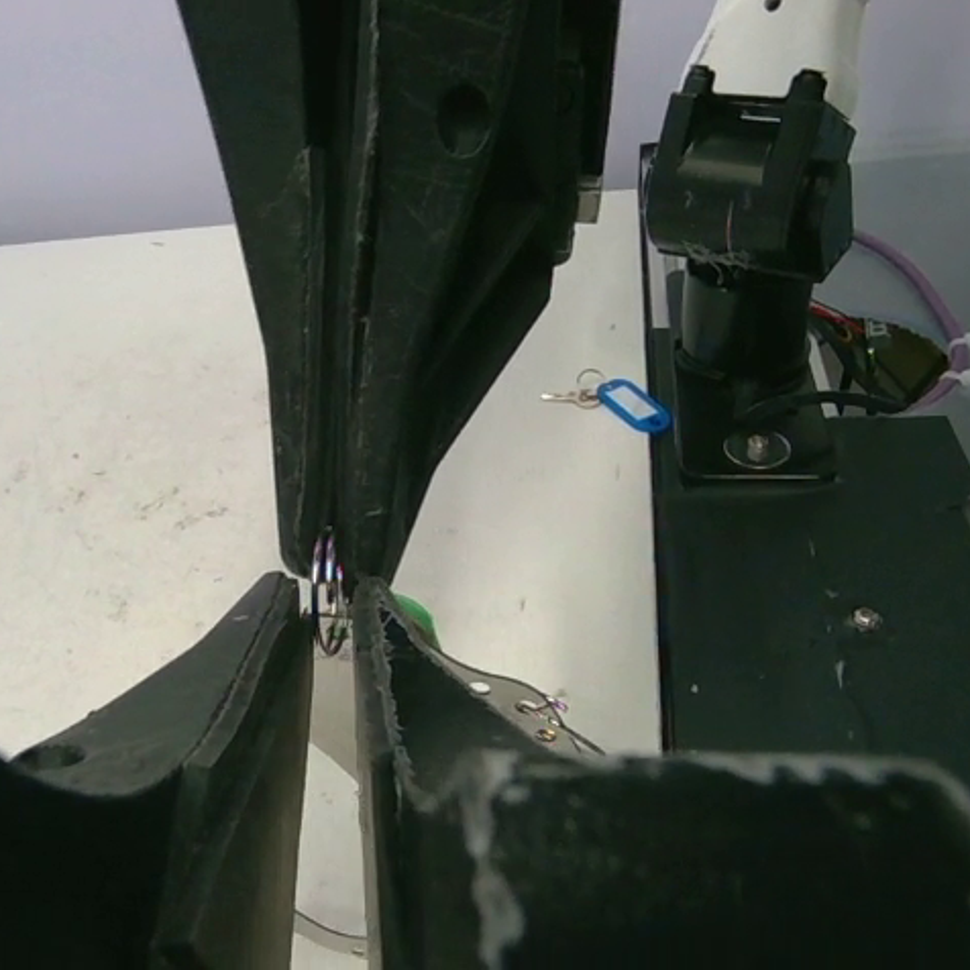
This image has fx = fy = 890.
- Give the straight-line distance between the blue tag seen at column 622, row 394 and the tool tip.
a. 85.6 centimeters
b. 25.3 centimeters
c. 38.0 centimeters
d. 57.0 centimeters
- c.
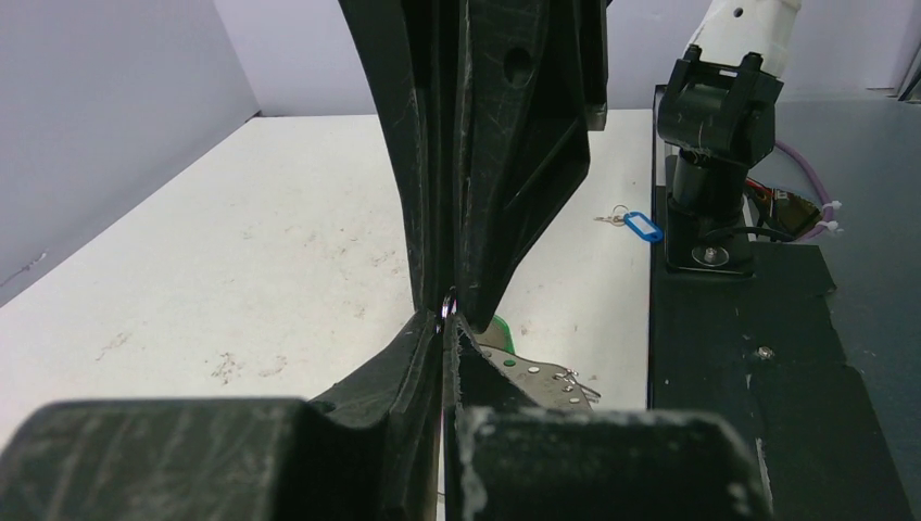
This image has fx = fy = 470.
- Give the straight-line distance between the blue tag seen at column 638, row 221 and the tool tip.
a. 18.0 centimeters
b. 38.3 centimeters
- b.
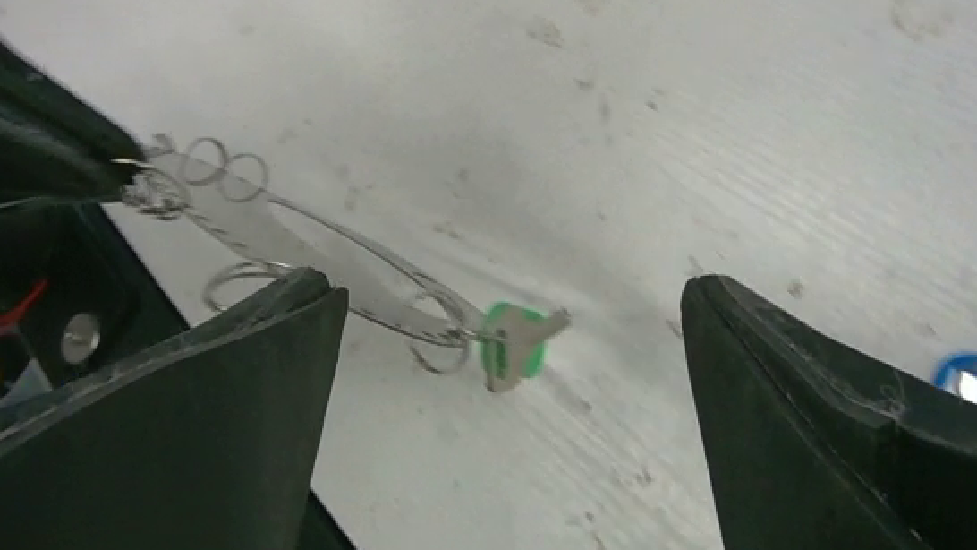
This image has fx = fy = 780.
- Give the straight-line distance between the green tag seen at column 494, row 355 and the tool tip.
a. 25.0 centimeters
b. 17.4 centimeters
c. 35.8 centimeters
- b.
